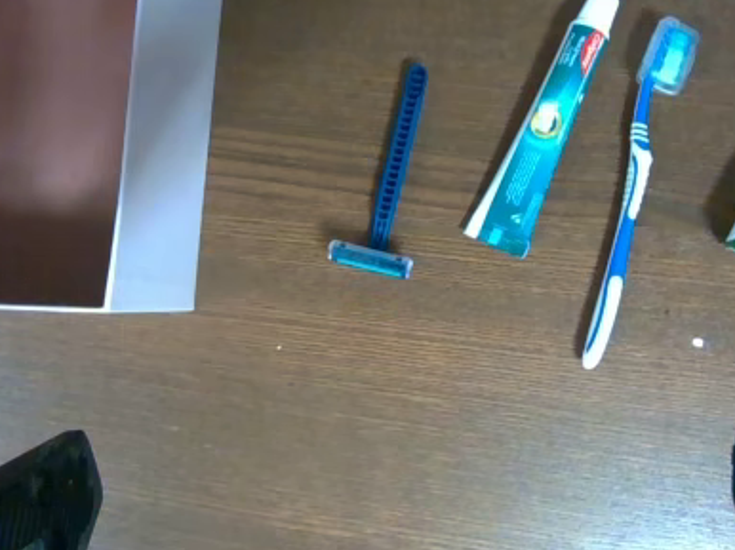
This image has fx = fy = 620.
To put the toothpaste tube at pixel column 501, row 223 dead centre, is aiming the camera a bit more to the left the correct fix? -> No
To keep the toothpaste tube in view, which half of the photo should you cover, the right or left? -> Left
